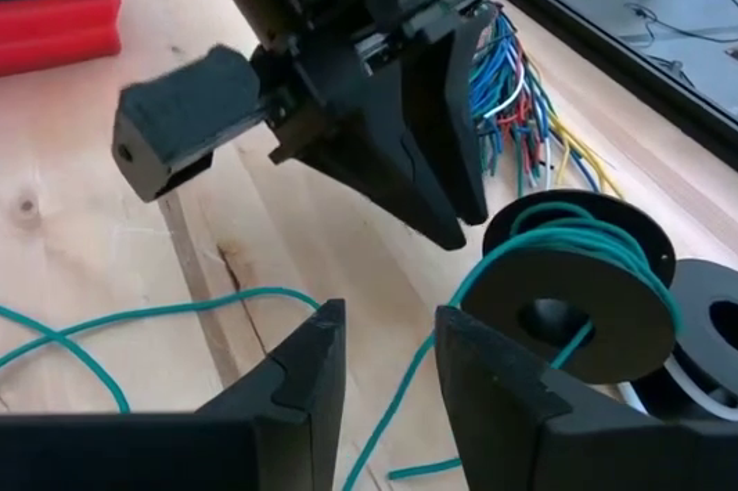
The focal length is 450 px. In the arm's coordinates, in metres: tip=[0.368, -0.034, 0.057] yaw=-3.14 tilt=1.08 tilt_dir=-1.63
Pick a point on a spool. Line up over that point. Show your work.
Spool: at (535, 302)
Going straight down, the gripper lands at: (359, 417)
Gap right in the image ≈ 0.058 m
Gap up in the image ≈ 0.031 m
Image right, in the arm's axes = (cos(yaw), sin(yaw)) = (cos(-3.14), sin(-3.14)) = (-1.000, -0.002)
Image up, in the arm's axes = (-sin(yaw), cos(yaw)) = (0.002, -1.000)
Move = gap right * image right + gap up * image up = 0.058 * (-1.000, -0.002) + 0.031 * (0.002, -1.000) = (-0.058, -0.031) m
New position = tip + move = (0.368, -0.034) + (-0.058, -0.031) = (0.310, -0.065) m
Distance to move = sqrt((-0.058)^2 + (-0.031)^2) = 0.066 m
Lined up before the move (within 0.02 m)? 0.066 >= 0.02, so no
